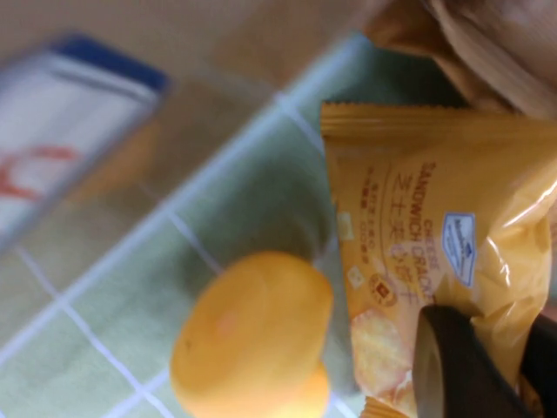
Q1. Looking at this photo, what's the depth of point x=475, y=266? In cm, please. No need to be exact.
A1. I'd say 10 cm.

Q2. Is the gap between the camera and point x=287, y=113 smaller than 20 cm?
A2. Yes

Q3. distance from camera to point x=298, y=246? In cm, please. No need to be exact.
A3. It's roughly 15 cm from the lens.

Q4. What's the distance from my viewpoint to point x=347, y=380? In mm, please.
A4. It's 160 mm away.

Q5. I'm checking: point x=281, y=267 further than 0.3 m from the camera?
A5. No

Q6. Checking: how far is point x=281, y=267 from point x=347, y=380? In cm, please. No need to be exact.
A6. About 5 cm apart.

